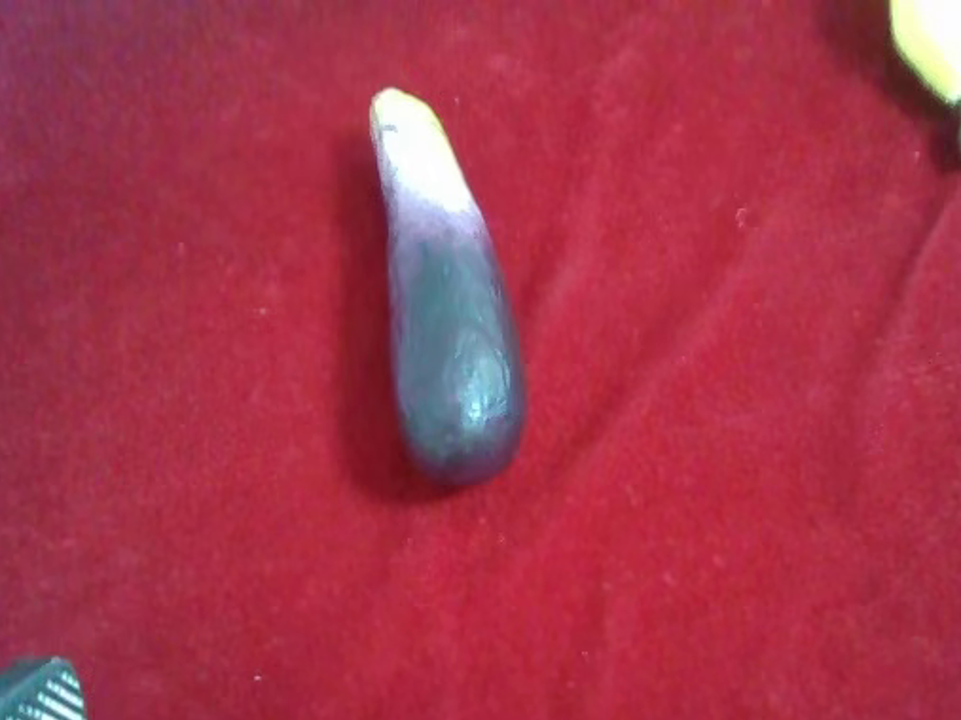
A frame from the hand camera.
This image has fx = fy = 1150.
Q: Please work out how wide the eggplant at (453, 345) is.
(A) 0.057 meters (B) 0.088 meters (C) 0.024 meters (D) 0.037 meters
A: (D) 0.037 meters
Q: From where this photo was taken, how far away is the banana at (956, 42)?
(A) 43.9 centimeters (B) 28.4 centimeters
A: (A) 43.9 centimeters
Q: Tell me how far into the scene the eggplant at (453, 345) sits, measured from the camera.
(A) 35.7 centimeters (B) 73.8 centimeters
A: (A) 35.7 centimeters
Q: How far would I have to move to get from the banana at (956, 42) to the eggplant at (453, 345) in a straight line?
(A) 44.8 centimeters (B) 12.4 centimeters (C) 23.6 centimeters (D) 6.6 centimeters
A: (C) 23.6 centimeters
